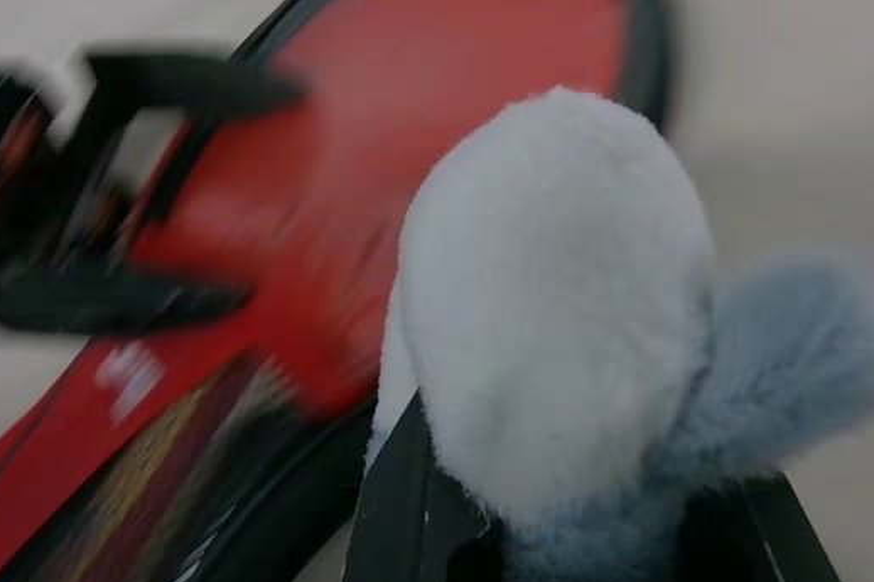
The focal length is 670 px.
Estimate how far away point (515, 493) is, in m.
0.060
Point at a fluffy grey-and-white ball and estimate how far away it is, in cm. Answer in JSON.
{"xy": [594, 317], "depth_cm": 6.0}
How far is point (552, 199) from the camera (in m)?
0.063
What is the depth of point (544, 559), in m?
0.062
